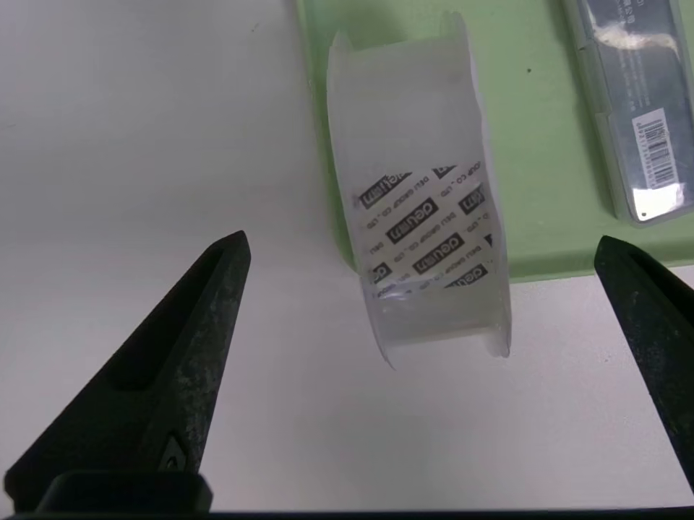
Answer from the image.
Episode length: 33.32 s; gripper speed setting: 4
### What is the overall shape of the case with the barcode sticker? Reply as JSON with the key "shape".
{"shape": "rectangular"}

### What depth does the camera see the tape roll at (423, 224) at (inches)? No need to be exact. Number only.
4

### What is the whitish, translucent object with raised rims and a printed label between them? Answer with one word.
Spool

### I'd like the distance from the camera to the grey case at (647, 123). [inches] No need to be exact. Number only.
7

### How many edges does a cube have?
12 edges

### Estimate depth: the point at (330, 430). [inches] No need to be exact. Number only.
10

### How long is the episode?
33.32 s

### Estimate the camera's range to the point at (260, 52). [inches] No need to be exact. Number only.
8

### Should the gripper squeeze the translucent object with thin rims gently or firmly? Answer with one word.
Gently

